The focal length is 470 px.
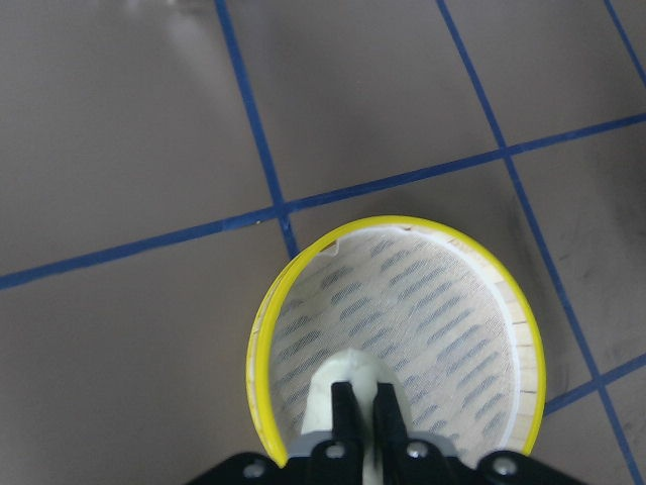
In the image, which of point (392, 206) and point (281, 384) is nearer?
point (281, 384)

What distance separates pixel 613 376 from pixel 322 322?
0.964 ft

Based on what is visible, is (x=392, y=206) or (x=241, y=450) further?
(x=392, y=206)

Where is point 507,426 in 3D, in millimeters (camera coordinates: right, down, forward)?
(142, 146, 369)

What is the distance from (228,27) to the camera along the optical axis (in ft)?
1.398

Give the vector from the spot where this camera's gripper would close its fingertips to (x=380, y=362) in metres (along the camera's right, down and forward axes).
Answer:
(0.007, -0.015, 0.007)

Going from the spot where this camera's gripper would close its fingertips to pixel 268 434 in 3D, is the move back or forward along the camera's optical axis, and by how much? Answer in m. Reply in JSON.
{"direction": "forward", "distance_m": 0.136}

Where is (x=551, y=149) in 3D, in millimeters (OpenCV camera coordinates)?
(236, -98, 492)

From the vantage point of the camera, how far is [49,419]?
0.318 metres

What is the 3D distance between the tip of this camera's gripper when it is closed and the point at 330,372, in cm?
1.7

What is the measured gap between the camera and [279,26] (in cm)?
44.1

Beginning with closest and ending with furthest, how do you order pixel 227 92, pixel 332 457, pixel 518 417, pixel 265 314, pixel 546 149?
1. pixel 332 457
2. pixel 265 314
3. pixel 518 417
4. pixel 227 92
5. pixel 546 149

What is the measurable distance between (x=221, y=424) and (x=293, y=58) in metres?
0.323

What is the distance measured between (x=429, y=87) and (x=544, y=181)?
6.00 inches

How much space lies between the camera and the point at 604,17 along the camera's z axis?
1.850 ft

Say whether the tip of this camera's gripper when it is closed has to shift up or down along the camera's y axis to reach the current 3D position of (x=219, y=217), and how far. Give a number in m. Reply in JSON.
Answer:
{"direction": "up", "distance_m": 0.078}

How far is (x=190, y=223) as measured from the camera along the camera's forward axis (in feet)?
1.229

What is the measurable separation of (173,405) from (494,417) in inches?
9.76

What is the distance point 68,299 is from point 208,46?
0.799 feet

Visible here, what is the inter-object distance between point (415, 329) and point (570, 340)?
0.560 feet

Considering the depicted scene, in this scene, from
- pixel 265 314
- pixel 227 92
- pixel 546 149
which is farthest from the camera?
pixel 546 149

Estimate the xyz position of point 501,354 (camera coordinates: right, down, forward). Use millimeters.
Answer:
(142, 92, 383)

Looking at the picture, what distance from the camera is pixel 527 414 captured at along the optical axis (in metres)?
0.358

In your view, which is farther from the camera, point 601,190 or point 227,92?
point 601,190

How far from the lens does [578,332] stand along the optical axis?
44.5cm

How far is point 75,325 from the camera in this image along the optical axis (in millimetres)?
336

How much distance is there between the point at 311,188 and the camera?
1.344ft
